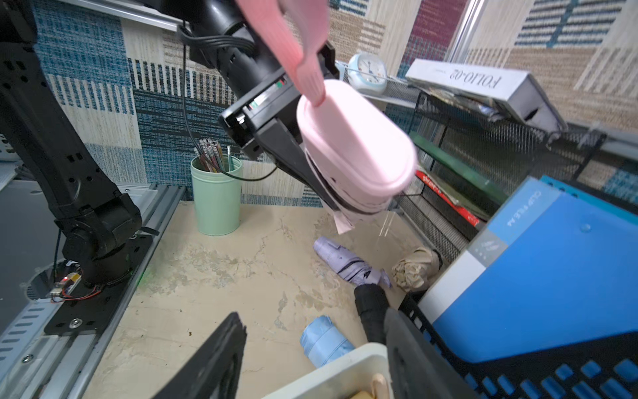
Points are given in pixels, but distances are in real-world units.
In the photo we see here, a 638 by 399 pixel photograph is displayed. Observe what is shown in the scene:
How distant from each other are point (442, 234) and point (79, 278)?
80.2 centimetres

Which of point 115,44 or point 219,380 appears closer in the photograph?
point 219,380

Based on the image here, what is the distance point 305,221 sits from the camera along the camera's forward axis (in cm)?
67.1

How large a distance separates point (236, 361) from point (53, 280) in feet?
1.567

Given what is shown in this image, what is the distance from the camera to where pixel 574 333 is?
0.246m

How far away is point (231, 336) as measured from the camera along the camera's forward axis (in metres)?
0.082

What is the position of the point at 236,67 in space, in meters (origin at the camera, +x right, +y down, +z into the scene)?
(-0.065, -0.100, 0.184)

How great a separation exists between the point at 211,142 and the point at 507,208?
0.563m

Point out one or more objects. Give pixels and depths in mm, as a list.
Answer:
- green pencil cup (215, 193): 495 mm
- blue umbrella (324, 342): 353 mm

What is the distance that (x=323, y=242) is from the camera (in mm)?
536

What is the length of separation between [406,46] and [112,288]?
33.08 inches

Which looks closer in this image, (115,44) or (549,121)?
(549,121)

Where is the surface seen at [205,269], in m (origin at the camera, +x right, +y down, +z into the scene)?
(-0.226, 0.138, 0.461)

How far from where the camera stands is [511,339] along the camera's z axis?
288 mm

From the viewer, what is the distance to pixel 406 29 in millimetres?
601

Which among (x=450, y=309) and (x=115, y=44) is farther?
(x=115, y=44)

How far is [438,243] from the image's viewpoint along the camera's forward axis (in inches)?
25.52

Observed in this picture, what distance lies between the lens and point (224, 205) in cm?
51.9
